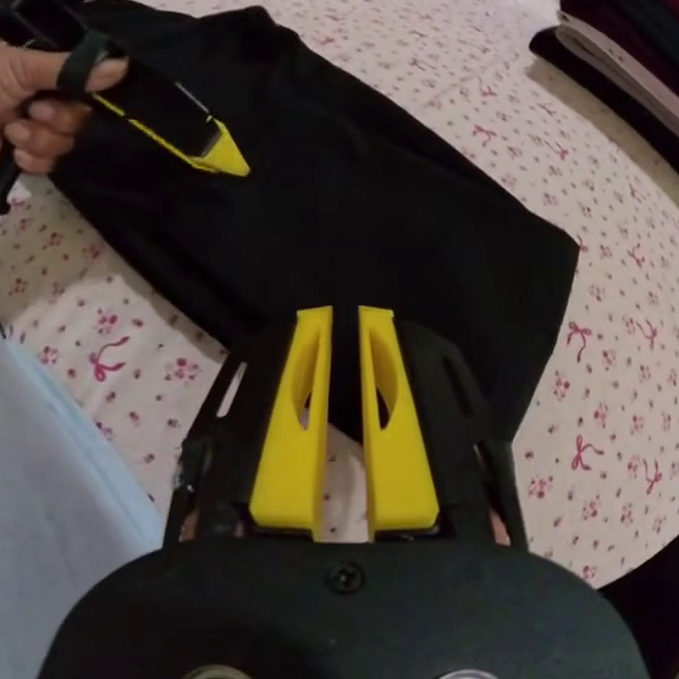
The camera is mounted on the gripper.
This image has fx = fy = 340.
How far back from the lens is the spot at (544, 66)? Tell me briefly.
Roughly 394 millimeters from the viewpoint.

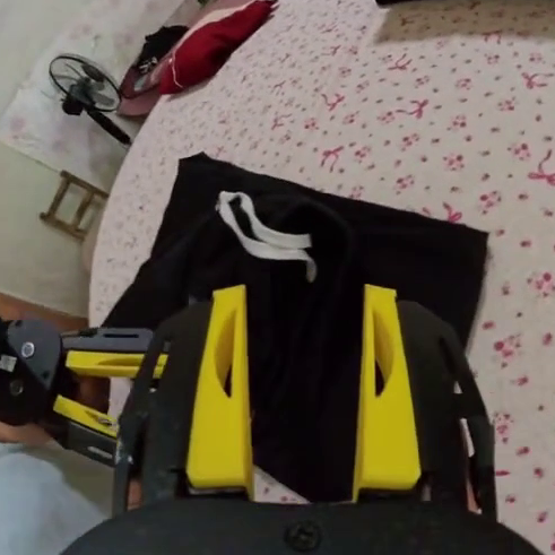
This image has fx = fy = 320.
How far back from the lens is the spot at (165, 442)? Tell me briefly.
Roughly 65 millimeters from the viewpoint.

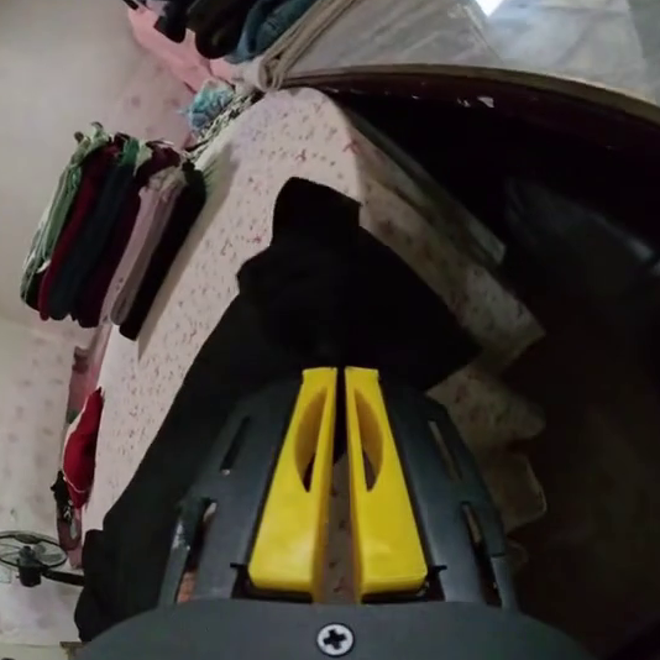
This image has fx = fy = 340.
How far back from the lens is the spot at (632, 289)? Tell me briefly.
Roughly 474 millimeters from the viewpoint.

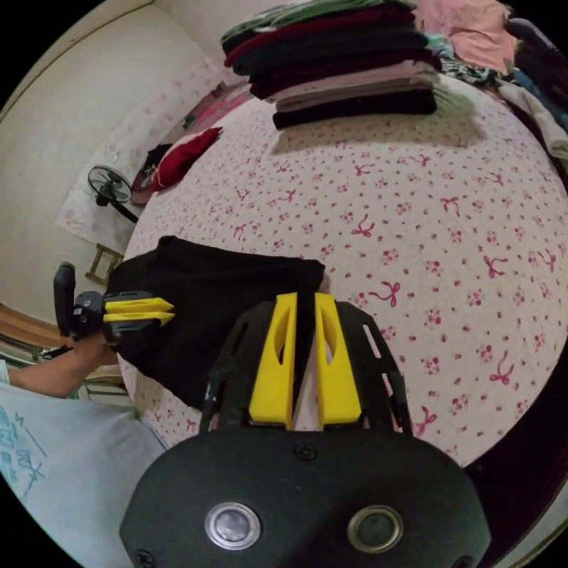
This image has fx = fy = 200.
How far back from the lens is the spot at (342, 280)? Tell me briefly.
Roughly 233 millimeters from the viewpoint.

